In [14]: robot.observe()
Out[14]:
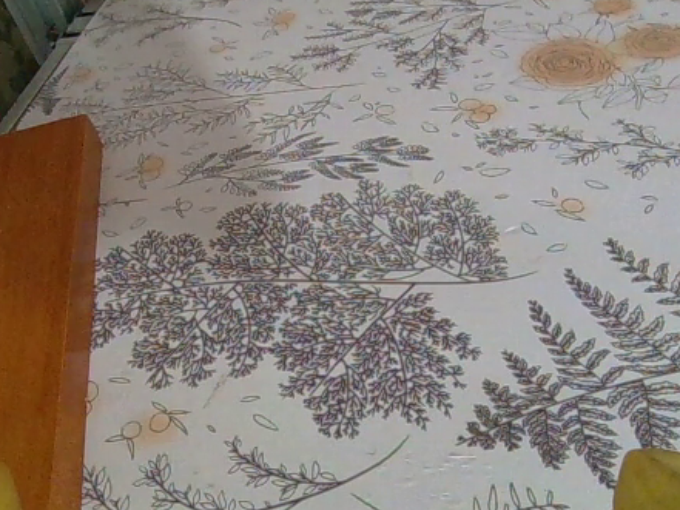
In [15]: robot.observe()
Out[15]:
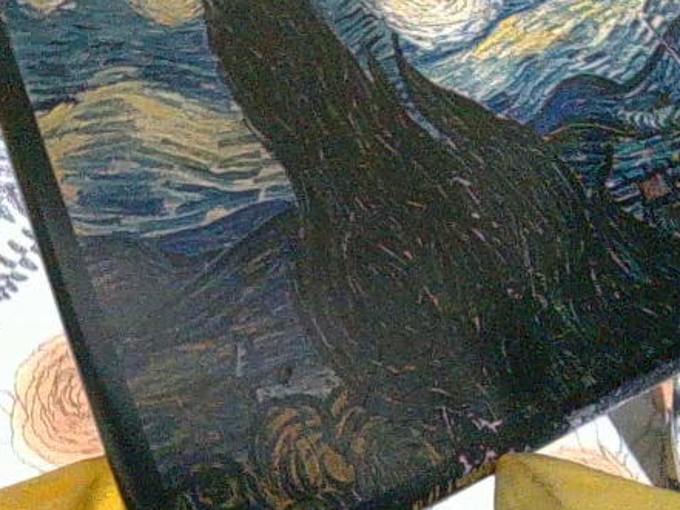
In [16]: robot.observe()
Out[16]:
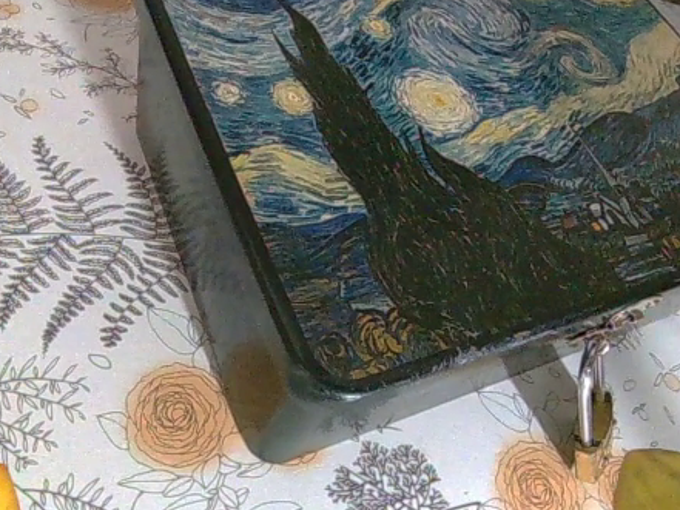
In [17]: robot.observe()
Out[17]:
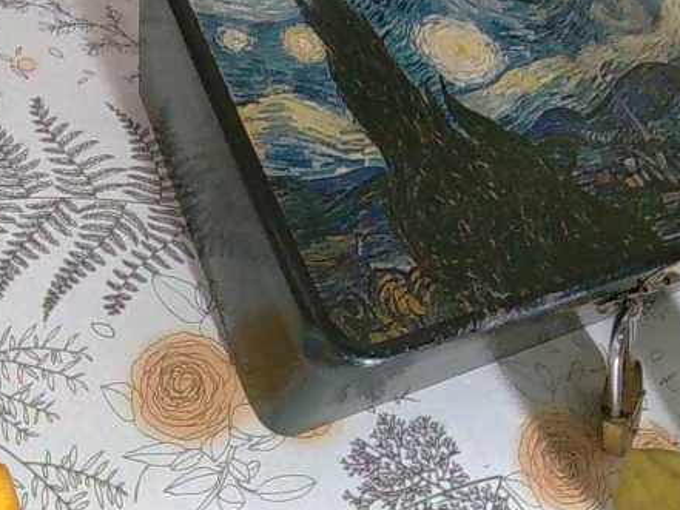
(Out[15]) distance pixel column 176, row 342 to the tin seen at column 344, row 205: 3.5 cm.
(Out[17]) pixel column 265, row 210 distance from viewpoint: 15.1 cm.
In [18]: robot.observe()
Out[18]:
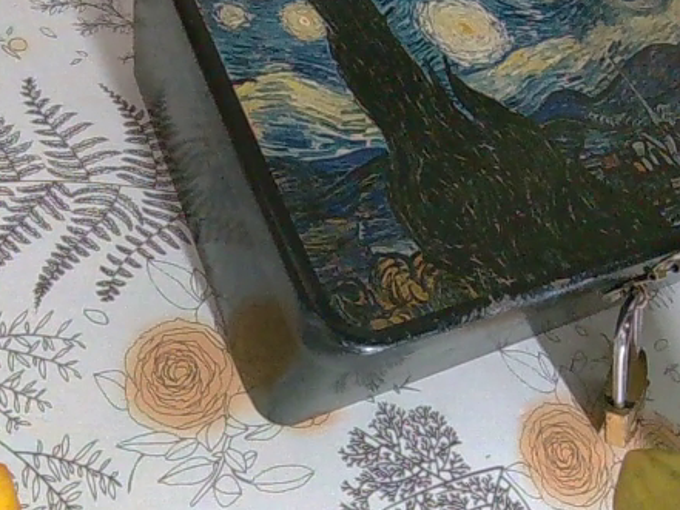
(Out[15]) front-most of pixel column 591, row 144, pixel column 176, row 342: Pixel column 176, row 342.
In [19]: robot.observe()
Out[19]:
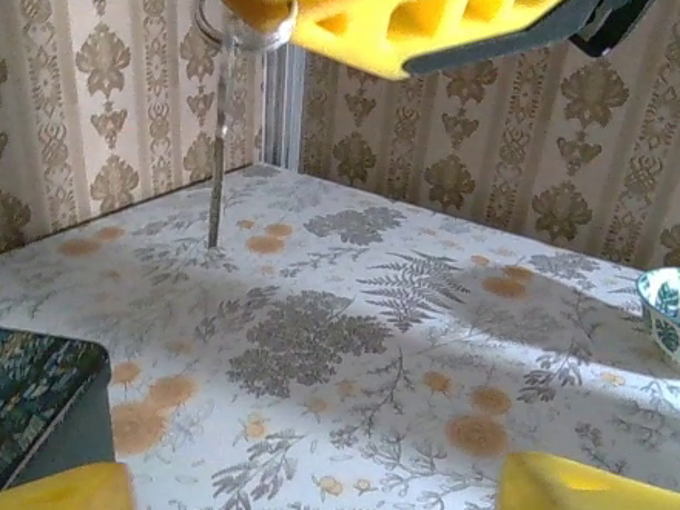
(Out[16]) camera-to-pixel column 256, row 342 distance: 17.5 cm.
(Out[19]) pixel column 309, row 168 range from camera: 89.9 cm.
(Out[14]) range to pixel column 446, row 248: 21.4 cm.
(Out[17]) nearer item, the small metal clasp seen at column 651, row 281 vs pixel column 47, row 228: The small metal clasp seen at column 651, row 281.
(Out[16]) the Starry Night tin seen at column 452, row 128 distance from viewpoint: 21.3 cm.
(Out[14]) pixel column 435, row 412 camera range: 17.3 cm.
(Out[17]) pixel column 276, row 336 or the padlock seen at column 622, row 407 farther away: The padlock seen at column 622, row 407.
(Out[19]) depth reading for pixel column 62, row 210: 61.1 cm.
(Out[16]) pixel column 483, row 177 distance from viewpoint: 20.5 cm.
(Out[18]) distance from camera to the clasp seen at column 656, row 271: 18.5 cm.
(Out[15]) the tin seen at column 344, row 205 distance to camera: 9.9 cm.
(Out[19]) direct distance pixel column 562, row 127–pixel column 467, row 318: 29.4 cm.
